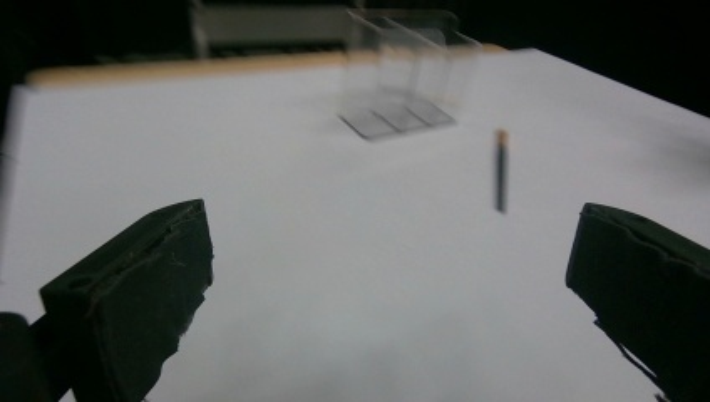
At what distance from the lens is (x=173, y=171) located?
0.917 feet

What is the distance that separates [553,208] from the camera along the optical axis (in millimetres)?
309

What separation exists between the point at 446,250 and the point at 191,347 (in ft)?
0.55

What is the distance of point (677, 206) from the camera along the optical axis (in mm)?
336

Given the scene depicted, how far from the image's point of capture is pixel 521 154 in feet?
1.23

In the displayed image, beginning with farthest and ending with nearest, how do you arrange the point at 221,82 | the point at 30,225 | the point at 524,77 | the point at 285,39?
the point at 285,39 > the point at 524,77 > the point at 221,82 > the point at 30,225

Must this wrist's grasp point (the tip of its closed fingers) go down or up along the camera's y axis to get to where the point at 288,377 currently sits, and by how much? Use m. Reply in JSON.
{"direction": "down", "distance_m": 0.076}

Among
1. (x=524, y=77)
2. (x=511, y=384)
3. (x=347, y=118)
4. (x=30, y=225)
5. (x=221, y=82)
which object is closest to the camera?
(x=511, y=384)

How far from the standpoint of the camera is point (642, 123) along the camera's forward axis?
19.39 inches

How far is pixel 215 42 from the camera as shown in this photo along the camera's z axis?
1.62 metres

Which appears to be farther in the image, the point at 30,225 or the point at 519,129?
the point at 519,129

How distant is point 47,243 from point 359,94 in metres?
0.26

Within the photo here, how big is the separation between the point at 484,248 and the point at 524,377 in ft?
0.30

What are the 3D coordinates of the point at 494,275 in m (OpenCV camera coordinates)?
(0.092, 0.049, 0.240)

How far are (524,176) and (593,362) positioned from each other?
7.26 inches

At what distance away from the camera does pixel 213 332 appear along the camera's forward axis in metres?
0.18

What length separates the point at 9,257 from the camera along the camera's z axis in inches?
7.94

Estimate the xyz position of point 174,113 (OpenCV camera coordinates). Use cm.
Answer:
(-17.3, -8.5, 34.9)

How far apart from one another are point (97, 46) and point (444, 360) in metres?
2.19

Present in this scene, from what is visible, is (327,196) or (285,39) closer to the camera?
(327,196)

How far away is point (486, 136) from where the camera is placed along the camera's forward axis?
0.40 m

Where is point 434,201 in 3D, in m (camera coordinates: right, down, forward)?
(0.064, 0.000, 0.294)

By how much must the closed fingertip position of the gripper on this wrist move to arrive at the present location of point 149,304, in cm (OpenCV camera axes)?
(-4.6, 1.1, -5.0)

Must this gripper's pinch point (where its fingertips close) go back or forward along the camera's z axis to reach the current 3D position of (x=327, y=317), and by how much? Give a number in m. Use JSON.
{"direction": "forward", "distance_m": 0.087}

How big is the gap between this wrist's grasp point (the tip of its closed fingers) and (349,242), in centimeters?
13.6

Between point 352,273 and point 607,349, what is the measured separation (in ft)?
0.50

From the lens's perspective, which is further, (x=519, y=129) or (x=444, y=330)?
(x=519, y=129)
